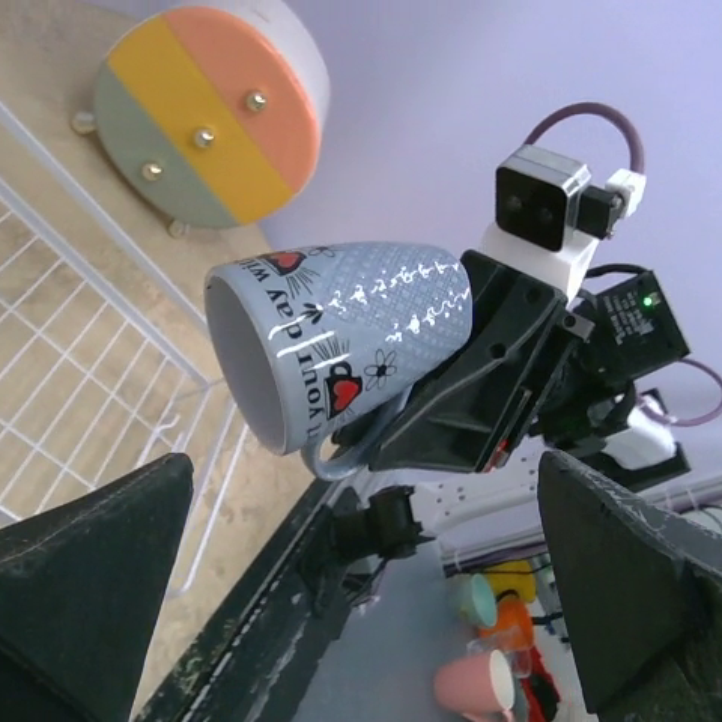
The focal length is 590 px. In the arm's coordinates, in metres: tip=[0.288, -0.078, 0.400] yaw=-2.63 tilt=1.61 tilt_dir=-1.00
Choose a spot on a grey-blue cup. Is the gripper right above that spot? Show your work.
Grey-blue cup: at (325, 331)
Spot straight below the gripper: left of the picture
Gap right in the picture ≈ -0.006 m (as if seen from straight overhead; perspective puts the point's pixel right of the landing spot)
Gap up in the picture ≈ 0.053 m
Picture right, in the arm's axes = (cos(yaw), sin(yaw)) = (cos(-2.63), sin(-2.63)) = (-0.872, -0.490)
Picture up, in the arm's axes = (-sin(yaw), cos(yaw)) = (0.490, -0.872)
Move = gap right × picture right + gap up × picture up = -0.006 × (-0.872, -0.490) + 0.053 × (0.490, -0.872) = (0.031, -0.043) m
New position = tip + move = (0.288, -0.078) + (0.031, -0.043) = (0.319, -0.121) m
Length of the move = √(0.031² + (-0.043)²) = 0.053 m
Lined up (within 0.02 m)? 0.053 ≥ 0.02, so no
